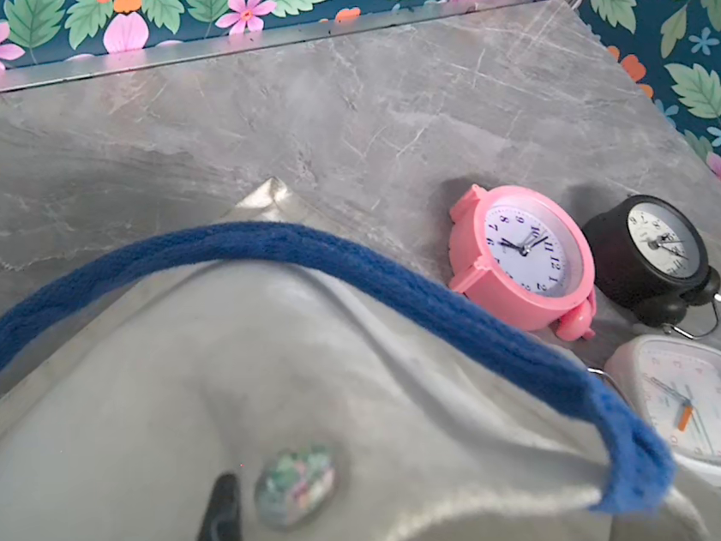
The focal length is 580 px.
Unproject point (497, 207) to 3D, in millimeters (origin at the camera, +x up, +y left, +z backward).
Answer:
(53, -110, -508)

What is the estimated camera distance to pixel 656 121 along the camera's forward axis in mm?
697

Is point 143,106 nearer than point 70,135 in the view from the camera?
No

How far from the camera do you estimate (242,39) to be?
536mm

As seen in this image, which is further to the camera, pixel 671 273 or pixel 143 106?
pixel 671 273

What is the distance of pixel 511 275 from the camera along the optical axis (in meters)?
0.489

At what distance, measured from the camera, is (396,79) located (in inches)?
22.96

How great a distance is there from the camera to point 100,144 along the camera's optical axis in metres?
0.428

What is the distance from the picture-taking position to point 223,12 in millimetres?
518

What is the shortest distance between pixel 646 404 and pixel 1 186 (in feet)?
1.642

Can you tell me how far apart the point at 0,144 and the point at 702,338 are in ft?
2.003

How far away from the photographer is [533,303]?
471 mm

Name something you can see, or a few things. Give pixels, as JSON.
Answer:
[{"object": "blue handle", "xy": [265, 247]}]

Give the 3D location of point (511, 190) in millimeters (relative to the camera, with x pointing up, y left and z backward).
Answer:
(67, -123, -512)

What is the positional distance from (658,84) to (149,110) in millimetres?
656

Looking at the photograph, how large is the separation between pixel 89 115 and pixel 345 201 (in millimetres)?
226

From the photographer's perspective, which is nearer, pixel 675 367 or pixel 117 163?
pixel 117 163

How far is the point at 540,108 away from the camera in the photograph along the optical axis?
2.099ft
